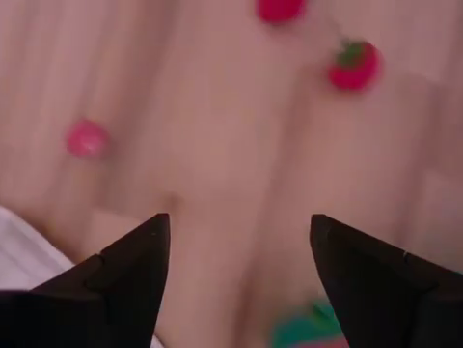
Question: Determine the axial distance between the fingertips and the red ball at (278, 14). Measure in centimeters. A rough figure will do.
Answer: Around 18 cm.

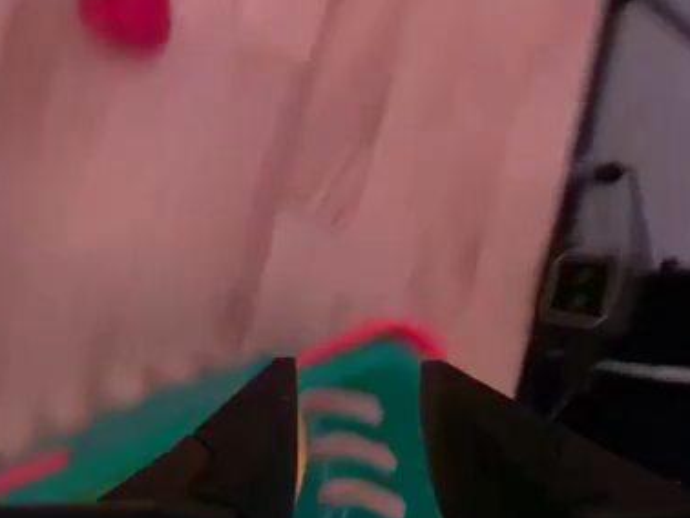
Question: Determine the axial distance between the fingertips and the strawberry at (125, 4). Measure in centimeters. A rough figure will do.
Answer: Around 17 cm.

